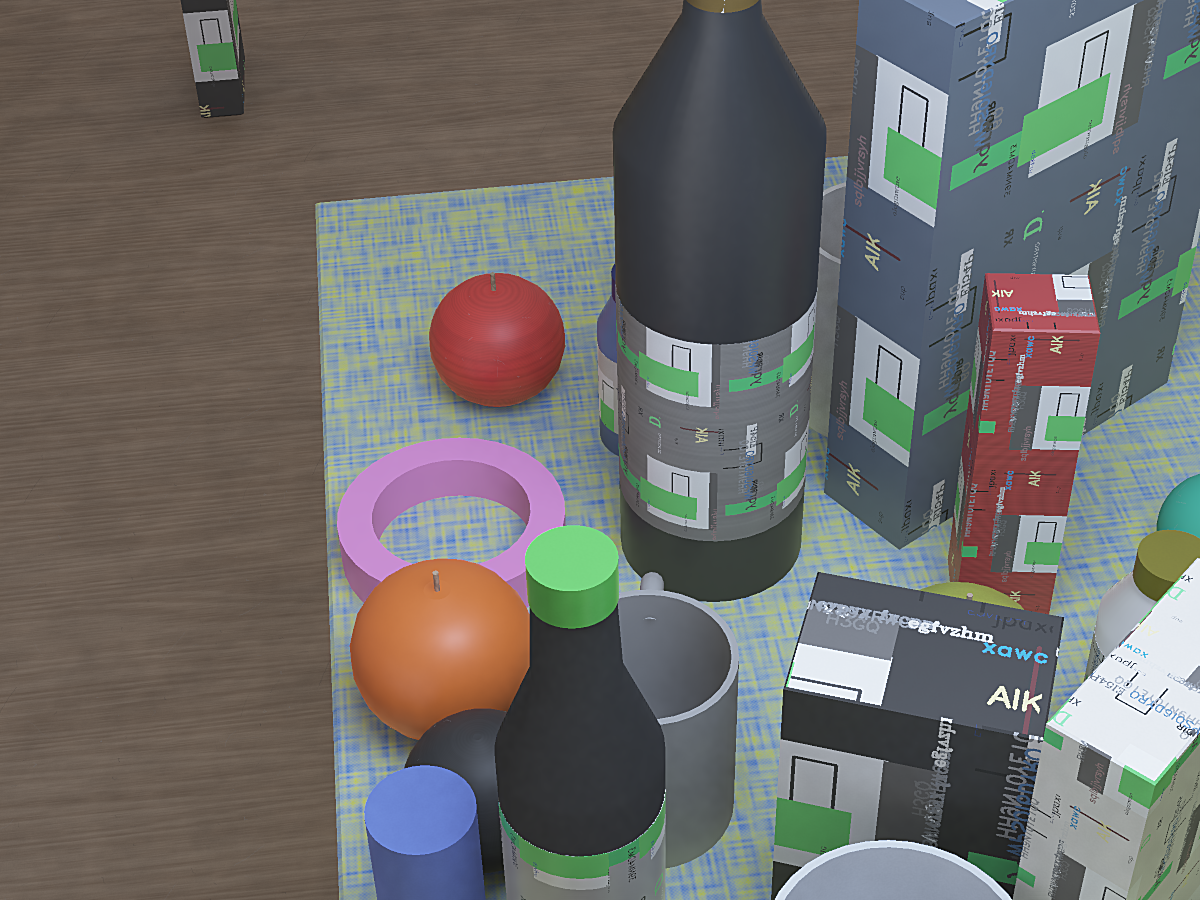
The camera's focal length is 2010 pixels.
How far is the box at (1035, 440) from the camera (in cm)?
90.1
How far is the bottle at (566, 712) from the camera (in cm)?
69.3
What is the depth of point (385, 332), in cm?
110.8
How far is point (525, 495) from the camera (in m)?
0.975
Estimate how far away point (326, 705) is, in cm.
173.2
